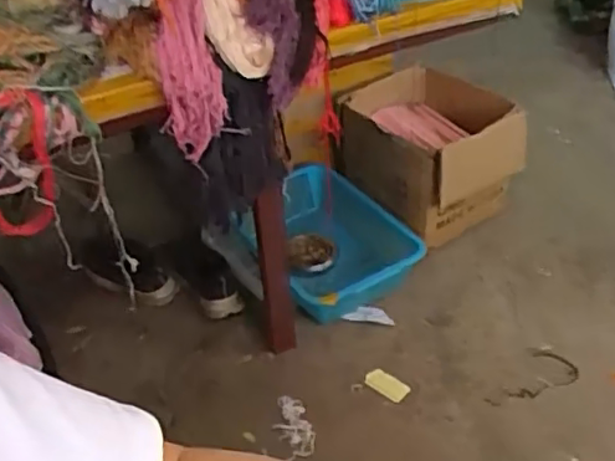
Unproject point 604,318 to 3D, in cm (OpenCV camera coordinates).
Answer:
(63.8, 18.9, 149.6)

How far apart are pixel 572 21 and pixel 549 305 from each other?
1335 millimetres

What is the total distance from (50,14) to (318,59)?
1.325ft

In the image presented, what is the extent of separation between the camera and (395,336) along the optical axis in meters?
1.46

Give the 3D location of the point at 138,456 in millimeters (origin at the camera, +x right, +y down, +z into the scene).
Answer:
(-73, 98, 307)

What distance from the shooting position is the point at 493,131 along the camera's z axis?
5.073 feet

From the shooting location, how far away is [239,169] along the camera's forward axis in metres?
1.11

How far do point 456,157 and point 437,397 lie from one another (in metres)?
0.51

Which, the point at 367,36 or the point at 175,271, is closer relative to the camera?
the point at 367,36

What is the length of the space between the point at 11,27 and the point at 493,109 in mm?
1060

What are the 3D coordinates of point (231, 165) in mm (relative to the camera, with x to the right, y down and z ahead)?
(-118, -100, 1109)

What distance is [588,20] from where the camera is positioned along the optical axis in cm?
245.1

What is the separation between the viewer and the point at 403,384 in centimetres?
137.1

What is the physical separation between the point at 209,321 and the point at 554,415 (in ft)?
2.38

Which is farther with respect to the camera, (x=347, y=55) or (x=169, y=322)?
(x=169, y=322)

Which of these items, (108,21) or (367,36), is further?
(367,36)

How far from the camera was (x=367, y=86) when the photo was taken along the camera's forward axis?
1749 millimetres

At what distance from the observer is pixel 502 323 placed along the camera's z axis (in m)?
1.63

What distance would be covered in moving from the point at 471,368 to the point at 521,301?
31.7cm

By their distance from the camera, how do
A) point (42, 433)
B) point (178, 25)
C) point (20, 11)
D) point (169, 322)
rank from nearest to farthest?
point (42, 433) → point (178, 25) → point (20, 11) → point (169, 322)

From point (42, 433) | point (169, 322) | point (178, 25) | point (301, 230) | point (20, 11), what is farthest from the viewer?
point (301, 230)

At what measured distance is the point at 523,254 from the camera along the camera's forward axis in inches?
63.84

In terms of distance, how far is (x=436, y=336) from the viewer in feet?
4.73
